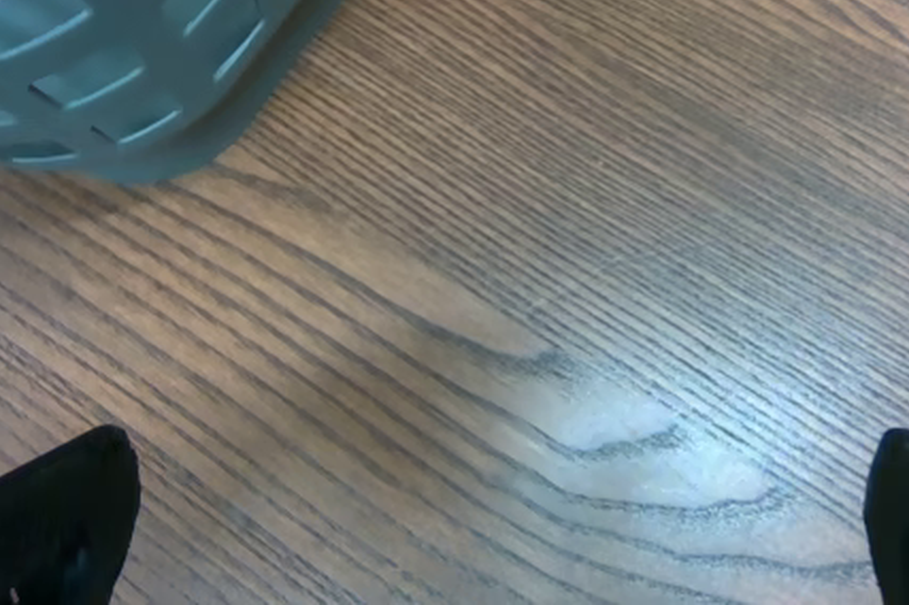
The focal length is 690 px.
tool tip to the basket at (67, 79) along axis (m):
0.064
the basket at (67, 79) height off gripper centerline, wrist view (m; use signs: + is up):
+0.038
end effector lateral offset to the basket at (67, 79) (m; use signs: + is right):
-0.084
